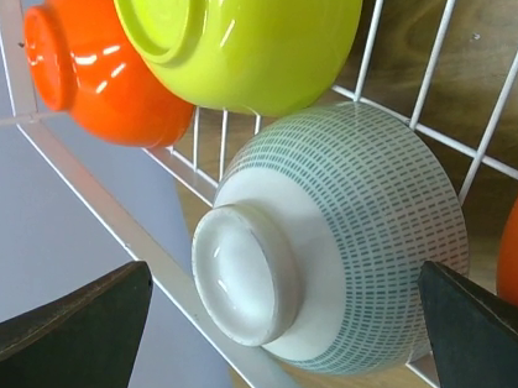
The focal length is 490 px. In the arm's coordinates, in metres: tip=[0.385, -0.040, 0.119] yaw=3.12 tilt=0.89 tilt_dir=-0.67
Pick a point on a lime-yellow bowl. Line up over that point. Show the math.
Lime-yellow bowl: pixel (240, 1)
Spot straight below the gripper: (284, 273)
Gap right in the picture ≈ -0.035 m
Gap up in the picture ≈ 0.078 m
Picture right, in the arm's axes = (cos(yaw), sin(yaw)) = (cos(3.12), sin(3.12)) = (-1.000, 0.022)
Picture up, in the arm's axes = (-sin(yaw), cos(yaw)) = (-0.022, -1.000)
Move = gap right * picture right + gap up * picture up = -0.035 * (-1.000, 0.022) + 0.078 * (-0.022, -1.000) = (0.033, -0.079) m
New position = tip + move = (0.385, -0.040) + (0.033, -0.079) = (0.418, -0.119) m
Distance to move = sqrt(0.033^2 + (-0.079)^2) = 0.086 m
Already lined up (within 0.02 m)? 0.086 >= 0.02, so no
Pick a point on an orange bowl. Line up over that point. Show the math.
Orange bowl: pixel (88, 71)
Spot straight below the gripper: (284, 273)
Gap right in the picture ≈ -0.151 m
Gap up in the picture ≈ 0.050 m
Picture right, in the arm's axes = (cos(yaw), sin(yaw)) = (cos(3.12), sin(3.12)) = (-1.000, 0.022)
Picture up, in the arm's axes = (-sin(yaw), cos(yaw)) = (-0.022, -1.000)
Move = gap right * picture right + gap up * picture up = -0.151 * (-1.000, 0.022) + 0.050 * (-0.022, -1.000) = (0.150, -0.053) m
New position = tip + move = (0.385, -0.040) + (0.150, -0.053) = (0.535, -0.093) m
Distance to move = sqrt(0.150^2 + (-0.053)^2) = 0.159 m
Already lined up (within 0.02 m)? 0.159 >= 0.02, so no
